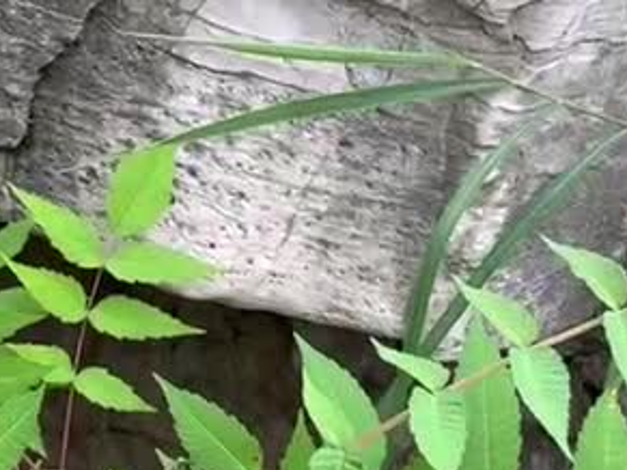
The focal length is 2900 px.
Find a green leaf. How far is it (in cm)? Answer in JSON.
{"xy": [339, 104], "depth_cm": 144.7}
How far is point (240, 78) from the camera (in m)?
1.619
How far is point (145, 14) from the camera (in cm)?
161.8
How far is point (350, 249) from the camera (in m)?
1.635
